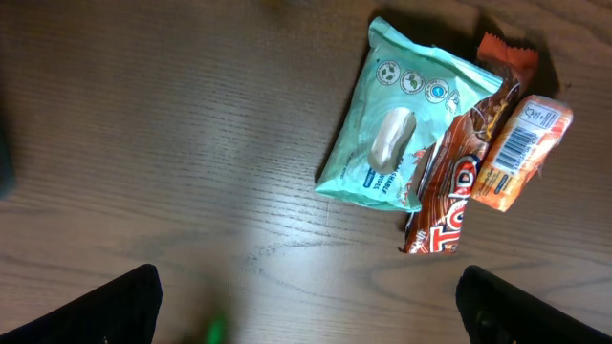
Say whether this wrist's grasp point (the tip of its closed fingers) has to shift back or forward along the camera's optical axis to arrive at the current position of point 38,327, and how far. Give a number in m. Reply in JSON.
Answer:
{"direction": "back", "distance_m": 0.037}

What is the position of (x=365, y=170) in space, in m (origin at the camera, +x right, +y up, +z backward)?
(0.038, 0.001, -0.206)

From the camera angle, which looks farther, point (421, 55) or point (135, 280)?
point (421, 55)

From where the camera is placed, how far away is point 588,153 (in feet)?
0.81

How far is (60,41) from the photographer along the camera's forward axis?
0.20 metres

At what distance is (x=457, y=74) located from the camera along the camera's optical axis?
179mm

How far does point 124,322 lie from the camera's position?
0.08 meters

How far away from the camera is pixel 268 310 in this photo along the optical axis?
1.055ft

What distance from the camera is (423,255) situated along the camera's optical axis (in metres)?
0.29

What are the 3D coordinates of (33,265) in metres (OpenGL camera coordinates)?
(-0.253, -0.085, -0.284)

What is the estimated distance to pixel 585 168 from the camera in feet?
0.83

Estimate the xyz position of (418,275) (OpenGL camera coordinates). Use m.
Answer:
(0.108, -0.101, -0.304)

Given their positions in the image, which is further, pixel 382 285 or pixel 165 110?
pixel 382 285

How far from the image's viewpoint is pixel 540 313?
0.211 feet

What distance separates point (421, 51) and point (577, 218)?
229 millimetres

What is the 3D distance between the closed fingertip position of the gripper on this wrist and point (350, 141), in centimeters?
13.0

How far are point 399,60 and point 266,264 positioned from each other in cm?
20.8

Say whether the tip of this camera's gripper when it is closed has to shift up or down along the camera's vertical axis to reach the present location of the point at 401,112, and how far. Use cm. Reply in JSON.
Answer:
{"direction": "up", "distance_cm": 7.0}

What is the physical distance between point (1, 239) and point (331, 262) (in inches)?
11.46

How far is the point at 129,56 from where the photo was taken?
0.20 m

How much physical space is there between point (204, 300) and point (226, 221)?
0.10 metres

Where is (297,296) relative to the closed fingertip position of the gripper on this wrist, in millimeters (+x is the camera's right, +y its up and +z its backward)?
(-9, -92, -218)

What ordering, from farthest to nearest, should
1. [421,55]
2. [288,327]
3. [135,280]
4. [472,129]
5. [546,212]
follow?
[288,327] > [546,212] > [472,129] > [421,55] > [135,280]

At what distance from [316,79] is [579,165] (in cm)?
22.7

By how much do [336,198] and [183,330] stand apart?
0.24 metres

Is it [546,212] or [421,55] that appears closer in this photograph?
[421,55]

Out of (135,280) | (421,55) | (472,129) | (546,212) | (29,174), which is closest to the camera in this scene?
(135,280)
